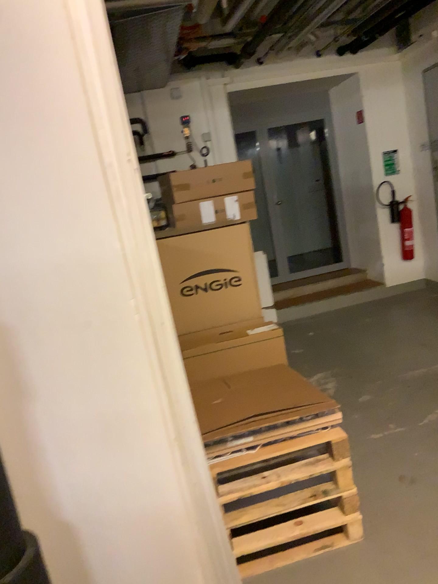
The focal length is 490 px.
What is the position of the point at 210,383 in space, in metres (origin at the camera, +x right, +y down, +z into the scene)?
(-0.04, 0.47, 2.34)

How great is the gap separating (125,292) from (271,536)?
1.55 meters

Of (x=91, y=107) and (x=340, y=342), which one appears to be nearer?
(x=91, y=107)

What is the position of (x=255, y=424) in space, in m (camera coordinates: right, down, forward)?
(0.15, 0.55, 1.93)

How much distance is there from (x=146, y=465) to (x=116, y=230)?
1.73ft

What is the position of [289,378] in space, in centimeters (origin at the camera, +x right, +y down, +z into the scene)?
(34, 44, 229)

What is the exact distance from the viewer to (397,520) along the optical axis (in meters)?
2.17

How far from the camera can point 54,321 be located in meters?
1.04

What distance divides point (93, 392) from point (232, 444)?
102 centimetres

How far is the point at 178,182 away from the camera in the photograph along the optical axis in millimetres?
3691

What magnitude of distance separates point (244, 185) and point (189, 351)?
4.80 feet

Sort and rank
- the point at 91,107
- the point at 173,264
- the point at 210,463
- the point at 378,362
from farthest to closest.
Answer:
the point at 378,362 > the point at 173,264 > the point at 210,463 > the point at 91,107

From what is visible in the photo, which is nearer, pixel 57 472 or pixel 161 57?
pixel 57 472

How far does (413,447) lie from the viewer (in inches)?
106

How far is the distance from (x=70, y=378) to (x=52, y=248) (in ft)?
0.95

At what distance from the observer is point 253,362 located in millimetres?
2732

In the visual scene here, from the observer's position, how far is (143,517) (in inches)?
44.8

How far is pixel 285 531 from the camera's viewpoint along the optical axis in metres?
2.07

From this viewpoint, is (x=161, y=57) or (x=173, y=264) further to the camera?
(x=161, y=57)

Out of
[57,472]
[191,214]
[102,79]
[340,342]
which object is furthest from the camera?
[340,342]

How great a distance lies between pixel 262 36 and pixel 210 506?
3.92 meters

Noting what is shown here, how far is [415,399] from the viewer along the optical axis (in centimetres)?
324

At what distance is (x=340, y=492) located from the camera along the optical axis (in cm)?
205
